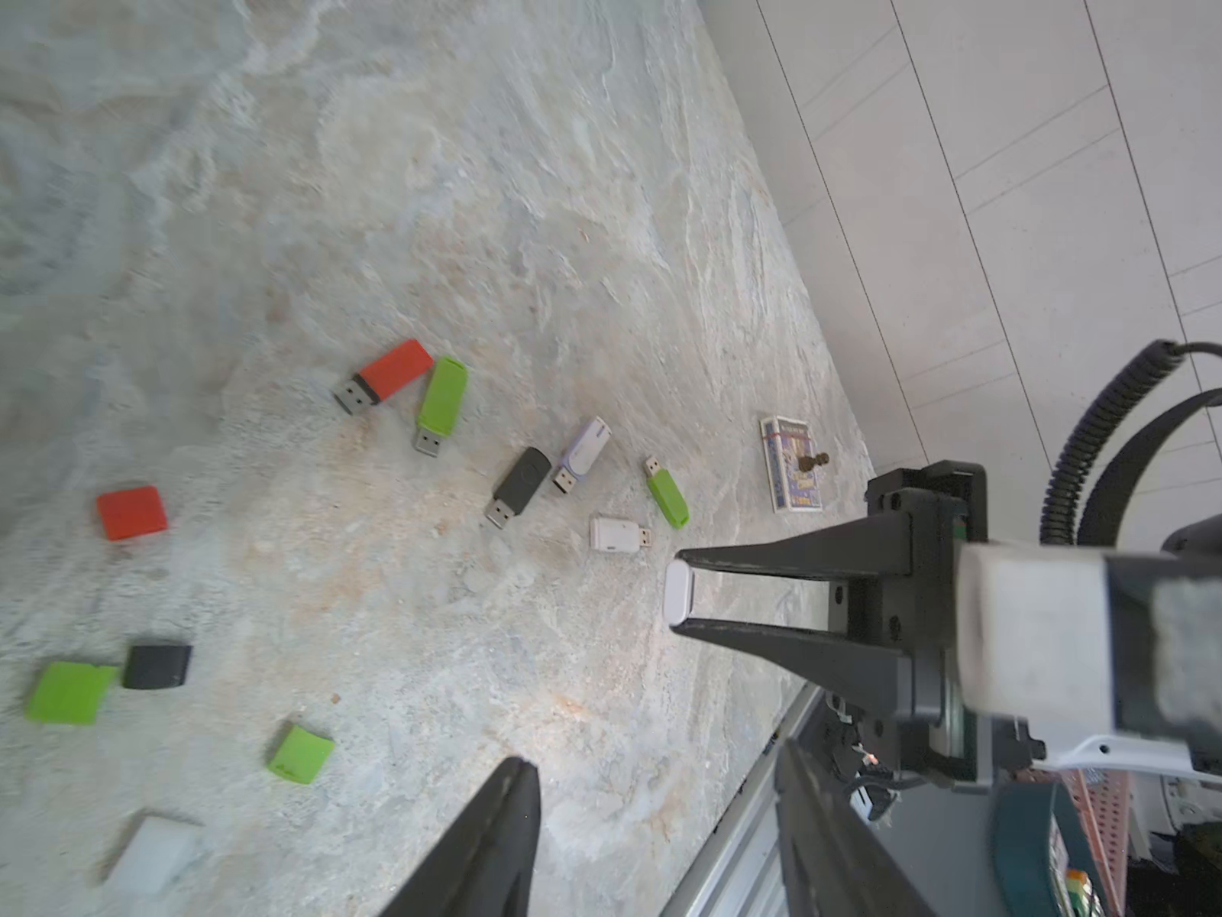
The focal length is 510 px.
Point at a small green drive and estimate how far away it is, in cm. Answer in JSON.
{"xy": [668, 500], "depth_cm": 38.0}
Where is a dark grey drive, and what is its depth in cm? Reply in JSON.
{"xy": [519, 485], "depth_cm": 30.1}
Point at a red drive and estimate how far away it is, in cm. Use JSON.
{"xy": [385, 375], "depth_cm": 26.1}
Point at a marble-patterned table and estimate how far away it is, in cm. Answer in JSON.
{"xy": [505, 199], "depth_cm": 34.3}
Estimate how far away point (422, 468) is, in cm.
26.9
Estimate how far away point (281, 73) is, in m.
0.260
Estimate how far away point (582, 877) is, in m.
0.280
